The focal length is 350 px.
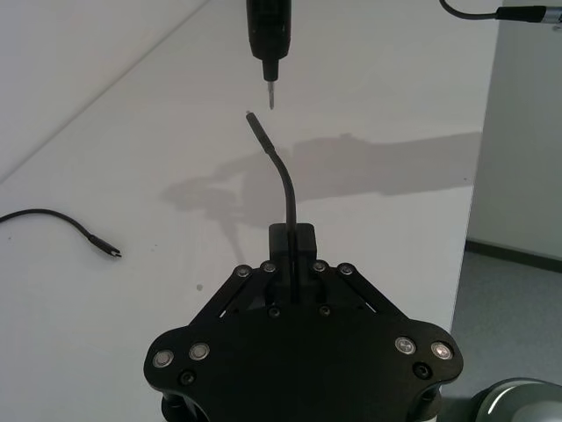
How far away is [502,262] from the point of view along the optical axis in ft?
3.888

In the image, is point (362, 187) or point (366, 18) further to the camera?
point (366, 18)

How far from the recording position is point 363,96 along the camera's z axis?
0.402 m

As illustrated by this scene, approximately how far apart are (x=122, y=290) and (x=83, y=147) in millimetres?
230

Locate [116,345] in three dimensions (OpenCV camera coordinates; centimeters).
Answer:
(-12.2, 10.0, 25.6)

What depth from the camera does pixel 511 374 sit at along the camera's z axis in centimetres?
94.4

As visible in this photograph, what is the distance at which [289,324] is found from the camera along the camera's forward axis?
109 millimetres

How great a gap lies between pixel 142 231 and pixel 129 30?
0.391 metres

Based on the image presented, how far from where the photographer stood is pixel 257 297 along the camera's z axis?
5.43 inches

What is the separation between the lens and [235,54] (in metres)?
0.525

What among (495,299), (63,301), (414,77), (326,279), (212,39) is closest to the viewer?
(326,279)

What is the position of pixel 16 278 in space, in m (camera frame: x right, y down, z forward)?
(-0.241, 0.060, 0.312)

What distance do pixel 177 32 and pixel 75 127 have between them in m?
0.281

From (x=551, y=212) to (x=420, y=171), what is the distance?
0.950m

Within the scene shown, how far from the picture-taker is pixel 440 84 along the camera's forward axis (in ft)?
1.295

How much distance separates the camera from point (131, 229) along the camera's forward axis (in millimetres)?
324

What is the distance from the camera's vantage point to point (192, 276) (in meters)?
0.281

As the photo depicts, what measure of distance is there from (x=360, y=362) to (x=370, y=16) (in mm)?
570

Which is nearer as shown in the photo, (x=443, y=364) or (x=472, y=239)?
(x=443, y=364)

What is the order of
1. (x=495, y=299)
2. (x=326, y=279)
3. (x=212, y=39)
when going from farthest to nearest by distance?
1. (x=495, y=299)
2. (x=212, y=39)
3. (x=326, y=279)

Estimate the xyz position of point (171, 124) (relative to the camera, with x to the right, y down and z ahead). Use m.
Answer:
(-0.134, -0.109, 0.426)

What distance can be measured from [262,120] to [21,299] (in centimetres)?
29.3
